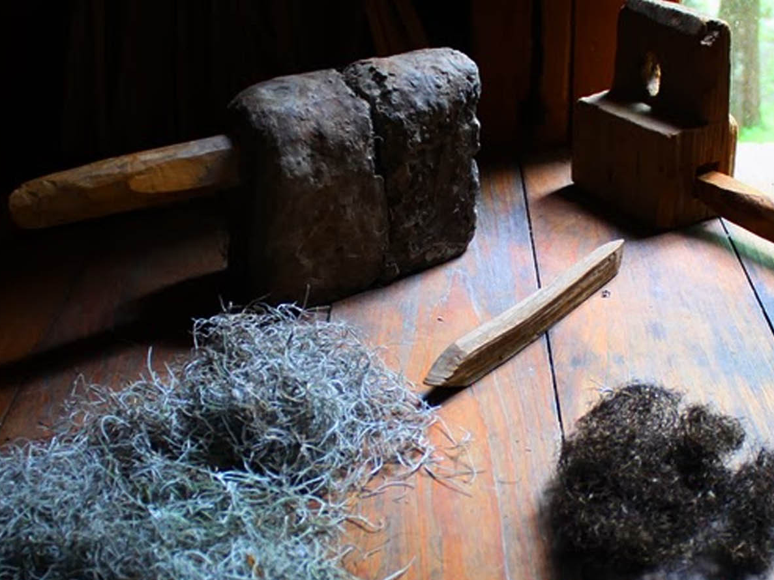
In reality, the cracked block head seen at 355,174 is 16 centimeters wide.
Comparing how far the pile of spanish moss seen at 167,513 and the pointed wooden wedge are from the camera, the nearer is the pile of spanish moss.
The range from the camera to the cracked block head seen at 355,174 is 115 centimeters.
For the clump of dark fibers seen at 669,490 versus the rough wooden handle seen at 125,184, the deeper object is the rough wooden handle.
